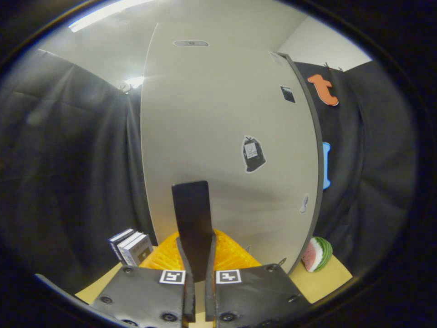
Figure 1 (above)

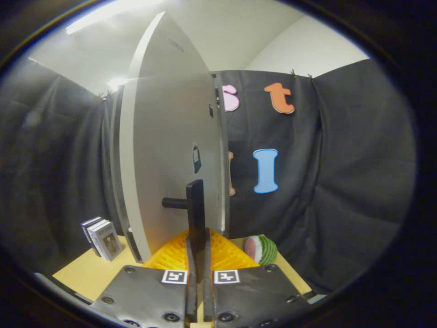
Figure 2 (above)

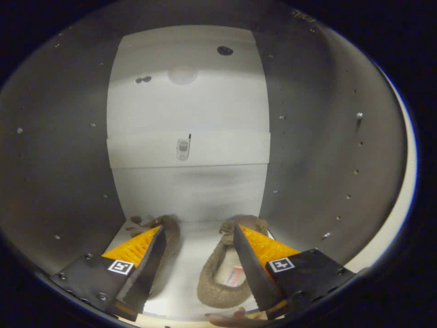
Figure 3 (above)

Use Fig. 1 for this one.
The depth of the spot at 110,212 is 691 millimetres.
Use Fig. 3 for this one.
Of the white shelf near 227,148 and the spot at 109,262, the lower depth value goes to the spot at 109,262.
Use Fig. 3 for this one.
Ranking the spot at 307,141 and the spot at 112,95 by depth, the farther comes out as the spot at 112,95.
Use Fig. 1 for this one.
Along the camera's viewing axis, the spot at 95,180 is 620 millimetres out.
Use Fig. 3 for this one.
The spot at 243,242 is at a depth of 107 millimetres.
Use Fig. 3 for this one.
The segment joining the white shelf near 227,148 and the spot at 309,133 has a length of 160 millimetres.
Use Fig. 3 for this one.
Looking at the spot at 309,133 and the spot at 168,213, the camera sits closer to the spot at 309,133.
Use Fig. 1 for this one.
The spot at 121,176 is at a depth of 832 millimetres.
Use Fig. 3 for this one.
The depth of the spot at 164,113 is 263 millimetres.
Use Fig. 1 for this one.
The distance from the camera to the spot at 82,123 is 521 millimetres.
